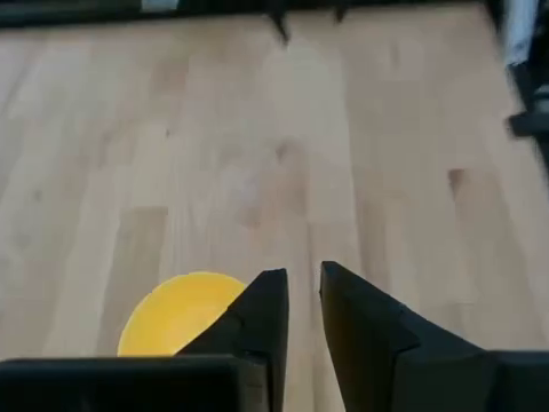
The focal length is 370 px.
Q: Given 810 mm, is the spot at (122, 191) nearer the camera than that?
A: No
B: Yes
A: B
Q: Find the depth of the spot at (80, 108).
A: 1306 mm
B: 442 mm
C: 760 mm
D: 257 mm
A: B
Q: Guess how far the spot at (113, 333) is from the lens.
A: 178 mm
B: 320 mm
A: B
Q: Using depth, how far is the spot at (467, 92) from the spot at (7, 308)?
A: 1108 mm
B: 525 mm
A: B
